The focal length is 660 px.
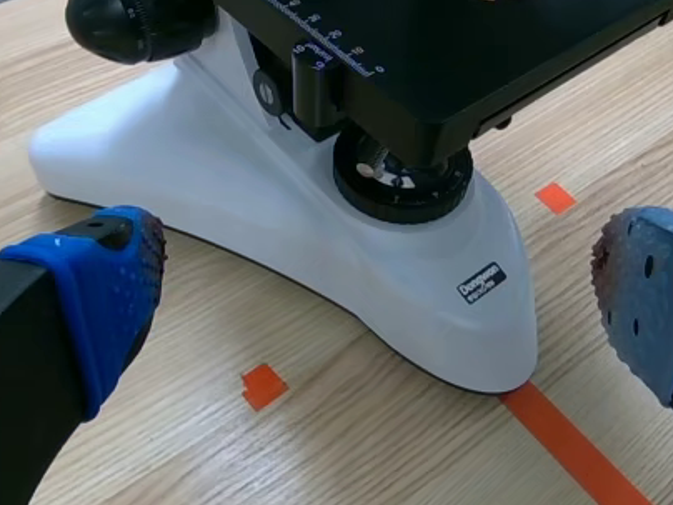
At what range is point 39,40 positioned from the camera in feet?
1.59

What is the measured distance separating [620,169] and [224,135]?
0.26 metres

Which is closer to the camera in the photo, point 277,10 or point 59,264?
point 59,264

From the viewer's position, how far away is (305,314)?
13.90 inches

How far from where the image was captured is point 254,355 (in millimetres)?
338

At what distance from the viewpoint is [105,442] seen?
12.13 inches

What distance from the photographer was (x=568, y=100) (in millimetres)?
468

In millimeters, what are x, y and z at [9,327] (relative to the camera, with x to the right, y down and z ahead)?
(-42, 10, 84)

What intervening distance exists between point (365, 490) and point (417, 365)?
0.06 m

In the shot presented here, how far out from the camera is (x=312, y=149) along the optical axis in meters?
0.32

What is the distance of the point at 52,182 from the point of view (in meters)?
0.38

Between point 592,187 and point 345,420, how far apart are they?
0.734ft

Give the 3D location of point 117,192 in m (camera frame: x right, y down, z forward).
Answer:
(-0.122, -0.033, 0.362)

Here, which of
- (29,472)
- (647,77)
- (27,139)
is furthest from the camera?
(647,77)

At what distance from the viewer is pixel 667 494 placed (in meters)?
0.30

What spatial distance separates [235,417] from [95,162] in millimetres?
159

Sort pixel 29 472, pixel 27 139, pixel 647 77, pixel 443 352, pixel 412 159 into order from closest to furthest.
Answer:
pixel 29 472
pixel 412 159
pixel 443 352
pixel 27 139
pixel 647 77

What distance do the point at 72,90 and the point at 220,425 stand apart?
0.27 m

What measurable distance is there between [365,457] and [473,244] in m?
0.11

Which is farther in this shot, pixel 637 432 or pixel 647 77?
pixel 647 77

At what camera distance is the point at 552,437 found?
1.045ft

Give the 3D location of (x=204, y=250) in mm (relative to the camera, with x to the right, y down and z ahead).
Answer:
(-76, -1, 375)

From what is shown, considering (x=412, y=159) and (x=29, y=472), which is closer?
(x=29, y=472)
